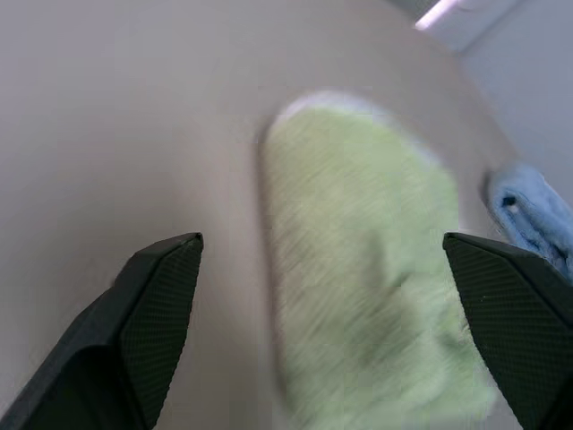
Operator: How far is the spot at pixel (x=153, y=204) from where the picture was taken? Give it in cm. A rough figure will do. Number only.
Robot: 13
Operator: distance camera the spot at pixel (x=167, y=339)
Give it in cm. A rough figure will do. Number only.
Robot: 8
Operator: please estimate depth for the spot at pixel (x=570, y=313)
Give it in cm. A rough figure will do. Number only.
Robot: 6
